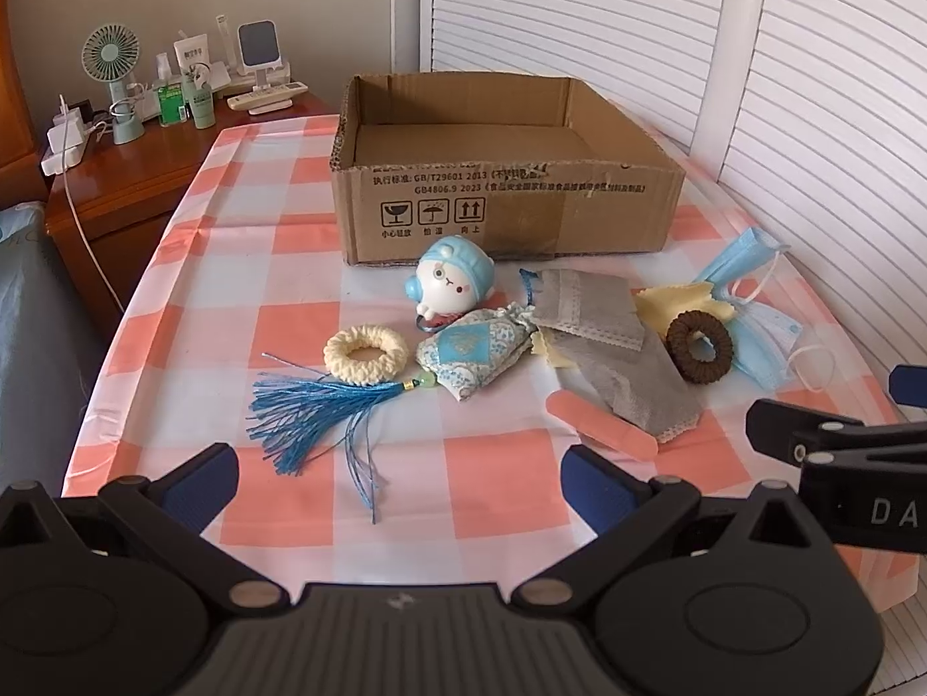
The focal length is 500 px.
gripper aperture needed for the cream scrunchie? Something like 0.048 m.
What's the camera's distance to the cardboard box seen at [525, 165]? The camera is 0.300 m from the cardboard box seen at [525, 165].
